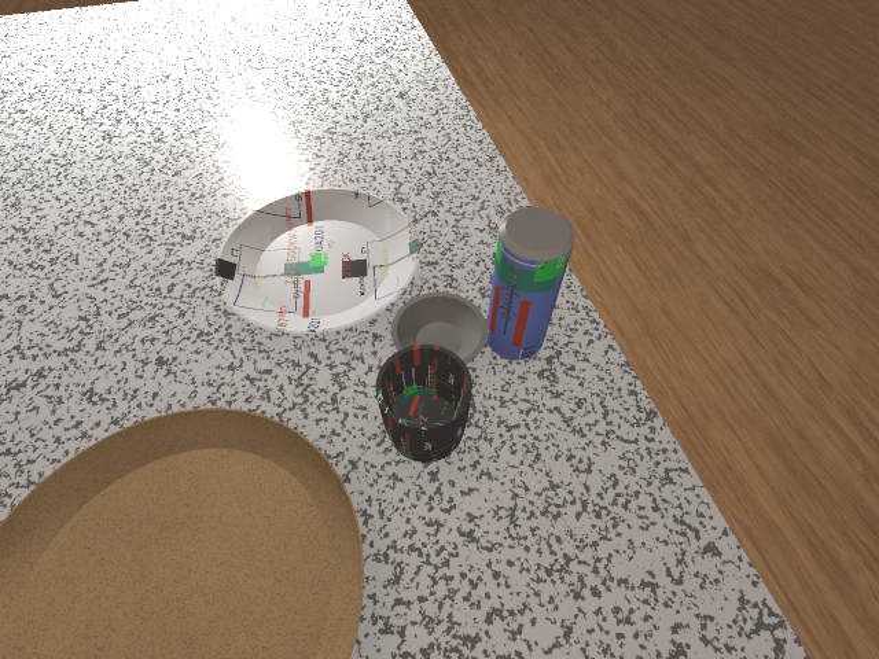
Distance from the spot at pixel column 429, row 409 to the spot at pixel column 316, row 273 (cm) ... 18.8
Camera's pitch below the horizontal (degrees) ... 54
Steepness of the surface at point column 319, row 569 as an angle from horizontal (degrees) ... 0
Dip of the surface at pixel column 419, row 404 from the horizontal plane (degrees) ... 1
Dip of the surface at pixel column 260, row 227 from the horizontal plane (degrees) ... 32
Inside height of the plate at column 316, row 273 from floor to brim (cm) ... 1.9
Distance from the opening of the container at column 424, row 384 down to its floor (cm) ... 6.7
